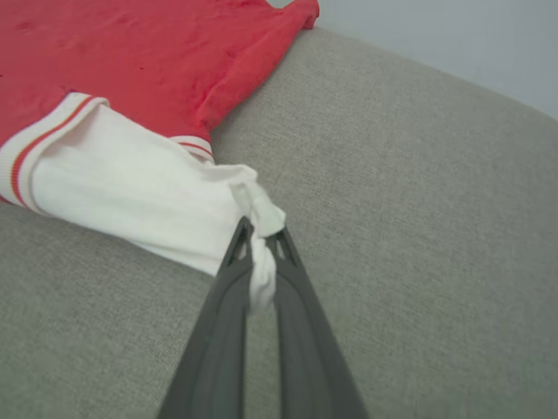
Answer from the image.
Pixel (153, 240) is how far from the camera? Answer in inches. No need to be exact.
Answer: 5 in
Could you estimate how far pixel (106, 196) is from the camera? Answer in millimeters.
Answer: 112 mm
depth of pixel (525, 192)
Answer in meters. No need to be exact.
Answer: 0.24 m
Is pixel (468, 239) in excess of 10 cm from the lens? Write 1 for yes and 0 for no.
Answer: 1
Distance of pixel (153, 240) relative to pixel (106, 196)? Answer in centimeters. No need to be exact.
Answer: 3 cm
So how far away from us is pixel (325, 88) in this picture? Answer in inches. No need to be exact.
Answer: 10 in
